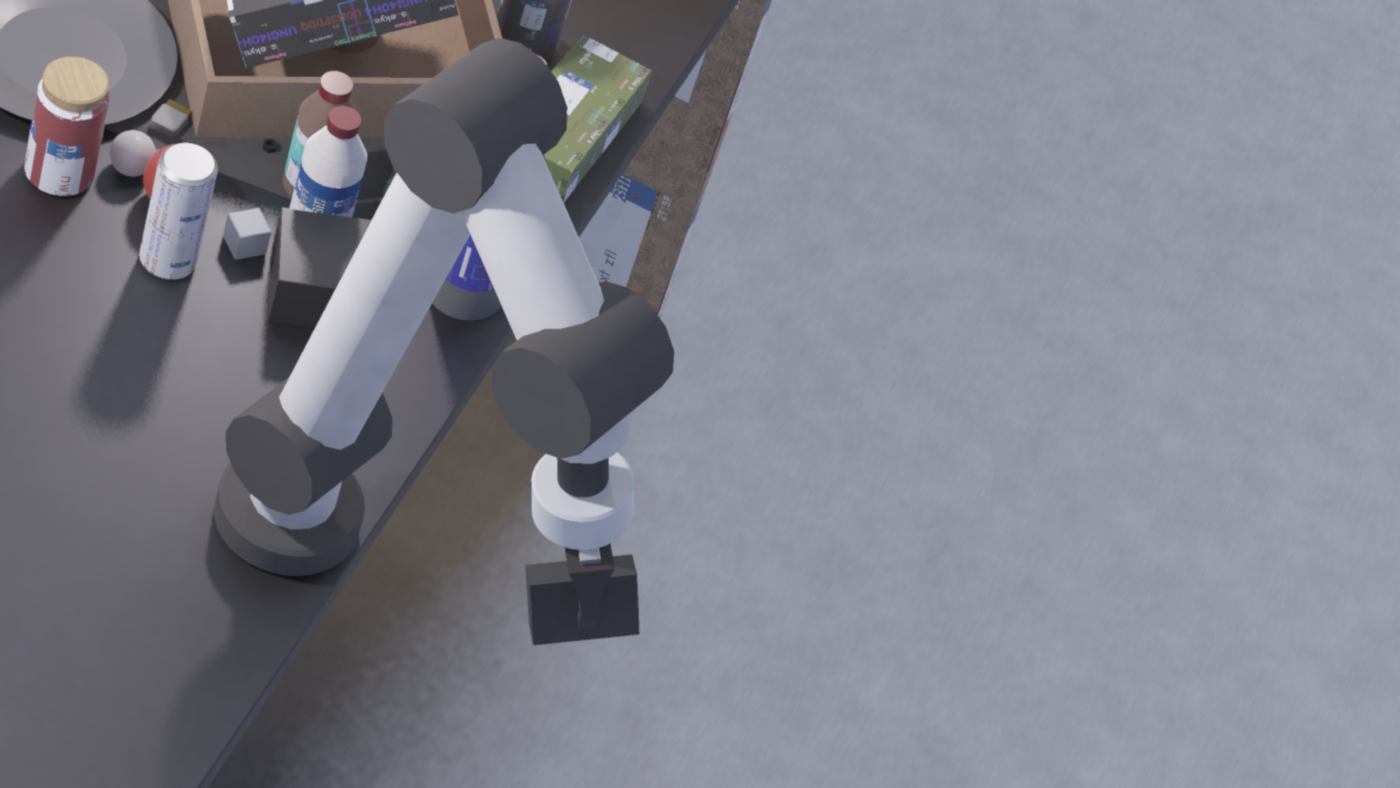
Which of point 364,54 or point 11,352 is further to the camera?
point 364,54

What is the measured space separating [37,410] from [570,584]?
55.8 centimetres

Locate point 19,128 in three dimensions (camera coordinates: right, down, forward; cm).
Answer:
(-64.0, -25.0, 386.6)

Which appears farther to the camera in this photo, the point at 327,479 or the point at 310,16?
the point at 310,16

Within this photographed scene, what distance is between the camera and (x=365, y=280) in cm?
332.9

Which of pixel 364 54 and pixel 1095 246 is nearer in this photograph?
pixel 364 54

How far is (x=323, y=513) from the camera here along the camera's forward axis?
3.586 m

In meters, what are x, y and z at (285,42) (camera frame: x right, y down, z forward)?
(-0.391, -0.332, 3.880)

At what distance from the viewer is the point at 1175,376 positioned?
16.680 feet

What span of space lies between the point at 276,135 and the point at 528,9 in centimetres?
28.7

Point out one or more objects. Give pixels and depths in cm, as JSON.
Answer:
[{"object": "box", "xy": [563, 603], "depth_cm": 341.1}, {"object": "plug", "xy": [170, 118], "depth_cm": 390.4}]

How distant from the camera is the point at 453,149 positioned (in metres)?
3.152

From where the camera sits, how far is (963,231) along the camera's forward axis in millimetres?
5162

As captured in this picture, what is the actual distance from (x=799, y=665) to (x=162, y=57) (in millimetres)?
1122

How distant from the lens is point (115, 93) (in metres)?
3.915

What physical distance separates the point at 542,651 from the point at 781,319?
63.0 centimetres

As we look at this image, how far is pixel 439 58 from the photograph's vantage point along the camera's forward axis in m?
4.060

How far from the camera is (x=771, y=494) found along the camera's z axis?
479.4cm
